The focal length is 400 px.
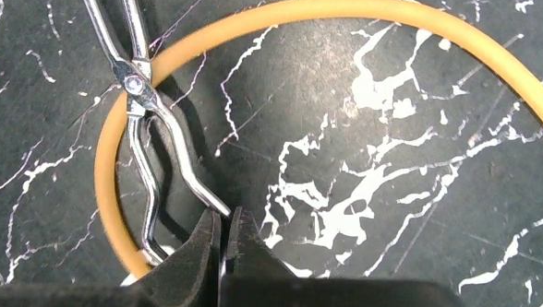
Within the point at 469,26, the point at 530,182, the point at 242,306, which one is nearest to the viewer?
the point at 242,306

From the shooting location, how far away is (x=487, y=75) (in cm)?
14.7

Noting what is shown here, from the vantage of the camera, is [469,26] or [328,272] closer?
[469,26]

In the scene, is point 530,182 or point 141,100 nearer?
point 141,100

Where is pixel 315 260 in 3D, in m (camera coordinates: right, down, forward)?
(0.018, 0.044, 0.165)

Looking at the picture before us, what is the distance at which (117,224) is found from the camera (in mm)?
153

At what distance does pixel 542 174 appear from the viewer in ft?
0.52

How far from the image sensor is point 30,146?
0.480 feet

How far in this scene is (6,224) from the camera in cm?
15.5

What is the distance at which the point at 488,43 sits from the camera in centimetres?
13.8

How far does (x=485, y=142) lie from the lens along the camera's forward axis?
0.504 feet

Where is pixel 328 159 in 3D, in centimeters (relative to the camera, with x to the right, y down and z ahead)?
(2.1, 0.3, 15.3)

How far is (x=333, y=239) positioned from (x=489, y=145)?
0.07 meters

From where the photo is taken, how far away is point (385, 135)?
151 millimetres

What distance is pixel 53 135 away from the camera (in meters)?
0.15

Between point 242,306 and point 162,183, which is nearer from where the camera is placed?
point 242,306

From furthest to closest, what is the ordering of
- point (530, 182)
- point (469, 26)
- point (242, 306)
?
point (530, 182) → point (469, 26) → point (242, 306)

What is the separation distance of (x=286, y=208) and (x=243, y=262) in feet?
0.23

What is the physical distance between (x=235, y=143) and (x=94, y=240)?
0.07 metres

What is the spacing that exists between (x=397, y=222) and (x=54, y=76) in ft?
0.46

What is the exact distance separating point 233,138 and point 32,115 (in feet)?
0.24

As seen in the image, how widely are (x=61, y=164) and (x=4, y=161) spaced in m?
0.02

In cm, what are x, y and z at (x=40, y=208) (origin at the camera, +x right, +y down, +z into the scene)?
(-9.3, 2.2, 15.3)
